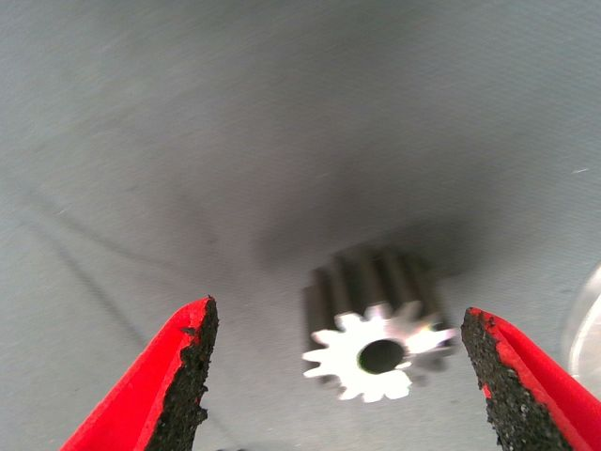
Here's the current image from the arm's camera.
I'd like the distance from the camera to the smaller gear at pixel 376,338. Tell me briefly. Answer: Depth: 9.6 centimetres.
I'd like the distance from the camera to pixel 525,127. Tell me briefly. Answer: Depth: 9.6 centimetres.
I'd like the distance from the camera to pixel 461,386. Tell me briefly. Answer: Depth: 15.9 centimetres.
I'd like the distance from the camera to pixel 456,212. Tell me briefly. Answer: Depth: 10.9 centimetres.
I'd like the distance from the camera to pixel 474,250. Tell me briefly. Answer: Depth: 11.7 centimetres.
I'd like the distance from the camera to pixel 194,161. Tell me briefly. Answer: Depth: 9.5 centimetres.
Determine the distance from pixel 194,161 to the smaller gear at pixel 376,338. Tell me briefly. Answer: About 6.6 centimetres apart.
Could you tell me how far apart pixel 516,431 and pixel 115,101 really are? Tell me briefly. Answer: My estimate is 11.2 centimetres.
